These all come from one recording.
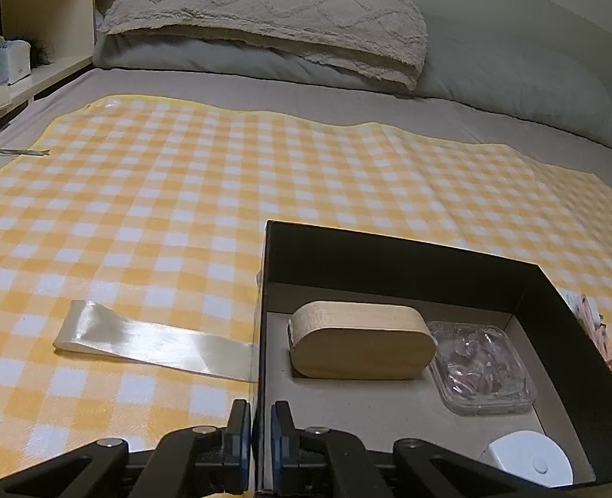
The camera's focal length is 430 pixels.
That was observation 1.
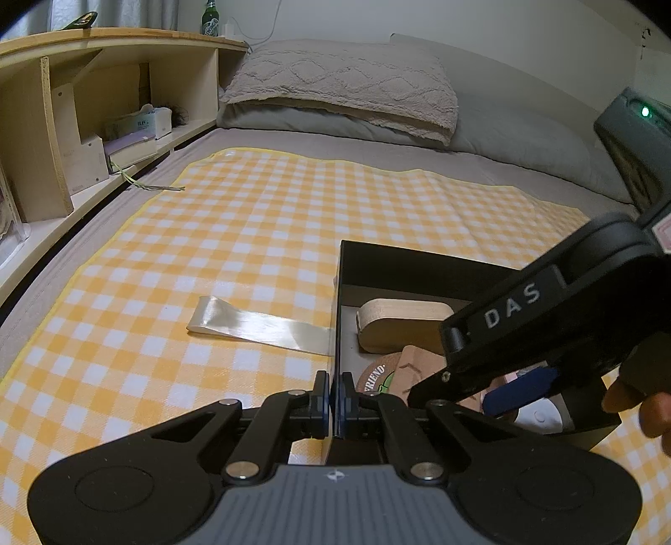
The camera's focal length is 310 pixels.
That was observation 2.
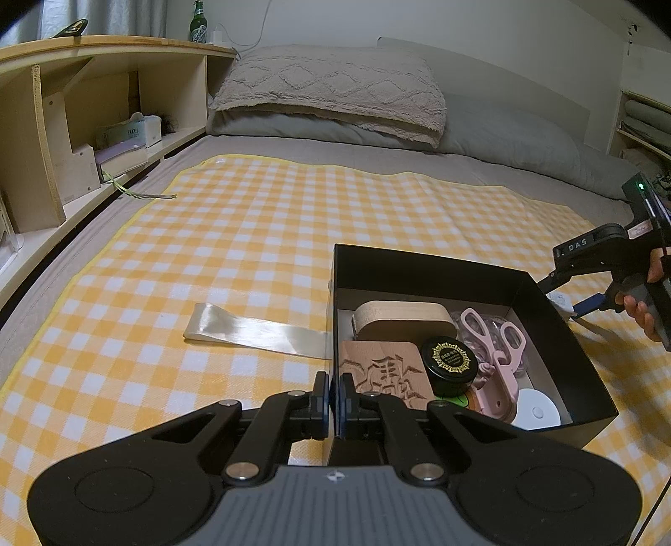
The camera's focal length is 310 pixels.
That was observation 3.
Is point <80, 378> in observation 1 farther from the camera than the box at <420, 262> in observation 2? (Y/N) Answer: N
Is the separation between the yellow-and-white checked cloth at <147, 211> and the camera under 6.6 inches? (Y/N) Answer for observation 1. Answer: N
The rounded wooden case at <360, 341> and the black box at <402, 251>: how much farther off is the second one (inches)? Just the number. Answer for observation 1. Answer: 1.5
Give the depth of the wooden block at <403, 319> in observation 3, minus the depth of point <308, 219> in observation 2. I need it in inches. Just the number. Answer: -7.1
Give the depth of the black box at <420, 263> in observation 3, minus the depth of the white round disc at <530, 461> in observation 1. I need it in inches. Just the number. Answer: 2.7
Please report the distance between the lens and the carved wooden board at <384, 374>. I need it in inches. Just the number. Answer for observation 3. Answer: 7.7
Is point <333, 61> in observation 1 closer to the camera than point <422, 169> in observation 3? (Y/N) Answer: N
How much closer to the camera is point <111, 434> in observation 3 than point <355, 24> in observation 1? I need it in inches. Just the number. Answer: 26.3
